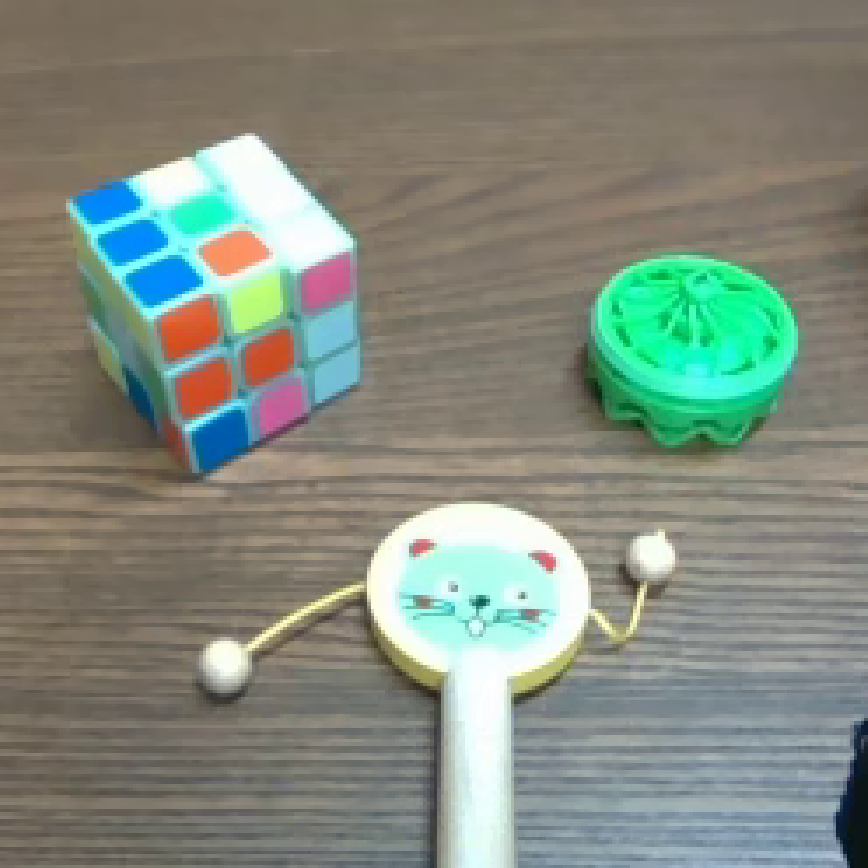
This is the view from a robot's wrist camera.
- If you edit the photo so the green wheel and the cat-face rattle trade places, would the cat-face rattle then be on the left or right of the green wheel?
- right
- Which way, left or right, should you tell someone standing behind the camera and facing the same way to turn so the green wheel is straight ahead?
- right
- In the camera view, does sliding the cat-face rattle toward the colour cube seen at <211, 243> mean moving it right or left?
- left
